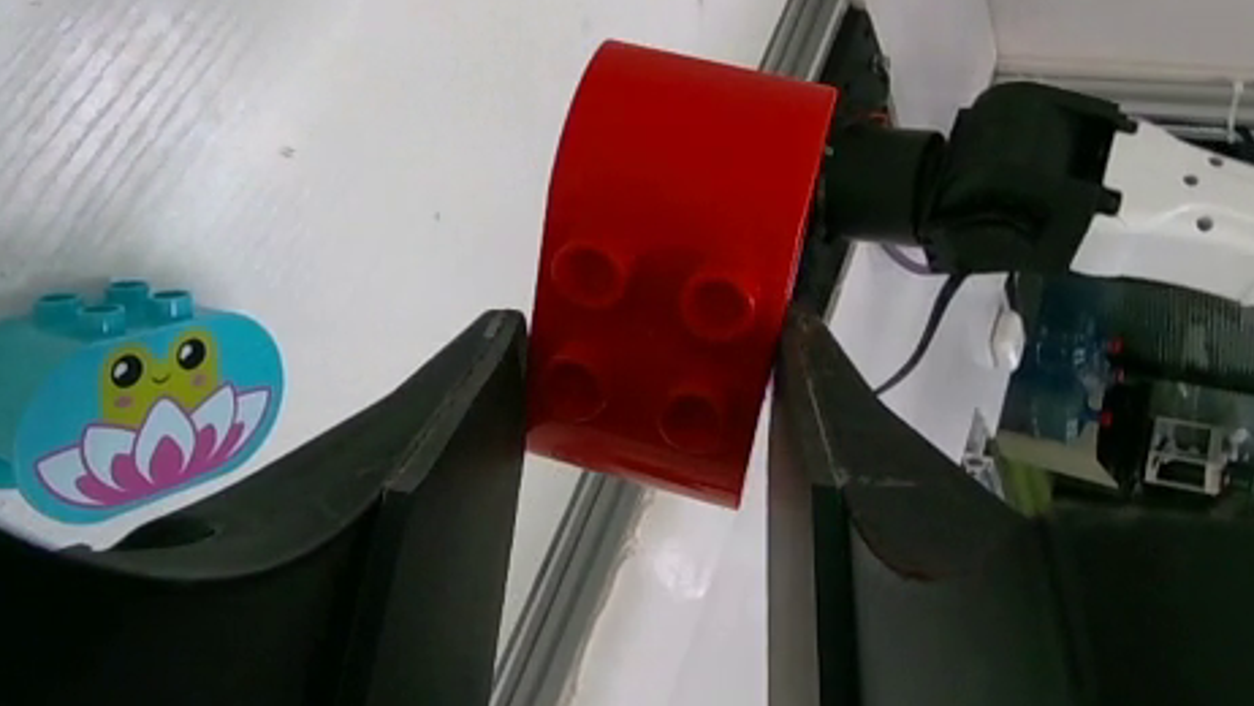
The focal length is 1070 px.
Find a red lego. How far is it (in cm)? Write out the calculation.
Location: (688, 158)
Endpoints: (613, 471), (713, 62)
Size in the image = √((713 - 613)² + (471 - 62)²) = 421 px
True size ≈ 5.6 cm
Distance from the camera = focal length × true size / size in the image = 1070 × 5.6 / 421 = 14.2 cm
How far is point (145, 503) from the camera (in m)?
0.224
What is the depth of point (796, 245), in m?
0.130
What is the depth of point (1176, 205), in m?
0.468
